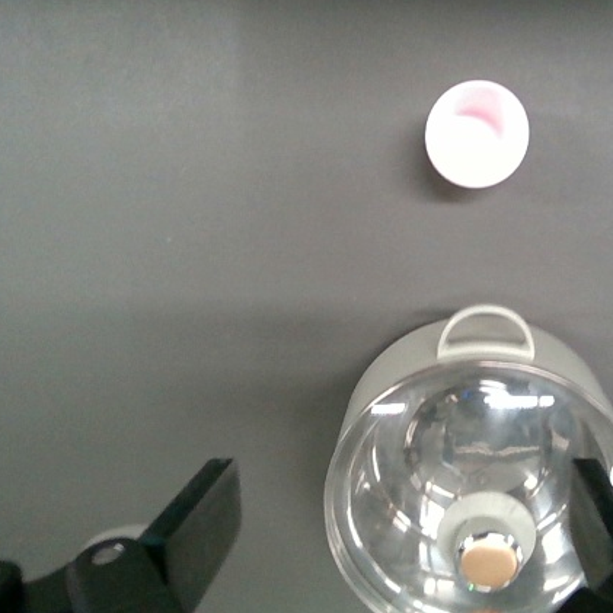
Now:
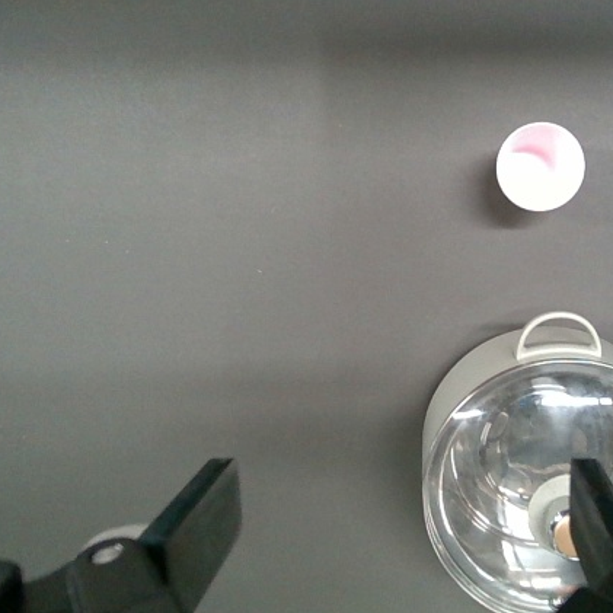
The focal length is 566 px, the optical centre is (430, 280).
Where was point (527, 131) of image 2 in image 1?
[467, 92]
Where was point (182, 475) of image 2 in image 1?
[87, 455]
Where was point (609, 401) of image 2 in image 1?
[549, 401]
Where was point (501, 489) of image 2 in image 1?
[430, 489]
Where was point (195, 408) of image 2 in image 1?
[100, 385]
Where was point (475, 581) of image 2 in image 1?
[381, 593]
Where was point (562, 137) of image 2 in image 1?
[506, 100]
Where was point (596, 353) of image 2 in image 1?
[528, 353]
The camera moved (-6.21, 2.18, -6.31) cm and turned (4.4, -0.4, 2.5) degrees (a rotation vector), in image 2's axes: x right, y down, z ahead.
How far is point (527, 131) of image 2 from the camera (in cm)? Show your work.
Same point in image 1: (467, 92)
Lens distortion: small
Corrected for the turn = (467, 92) rotated by (-4.4, 0.4, -2.5) degrees = (463, 138)
Parallax in x = 463 − 527 = -64 px
Pixels from centre = 463 − 430 = 33 px
Depth = (focal length × move right − pixels from centre × move ahead) ÷ parallax = (566 × (-6.21) − 33 × (-6.31)) ÷ (-64) = (-3514.86 − (-208.23)) ÷ (-64) = -3306.63 ÷ (-64) = 51.7 cm
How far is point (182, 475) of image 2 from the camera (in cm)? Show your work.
Same point in image 1: (87, 455)
Lens distortion: small
Corrected for the turn = (87, 455) rotated by (-4.4, 0.4, -2.5) degrees = (92, 518)
Parallax in x = 92 − 182 = -90 px
Pixels from centre = 92 − 430 = -338 px
Depth = (focal length × move right − pixels from centre × move ahead) ÷ parallax = (566 × (-6.21) − (-338) × (-6.31)) ÷ (-90) = (-3514.86 − 2132.78) ÷ (-90) = -5647.64 ÷ (-90) = 62.8 cm
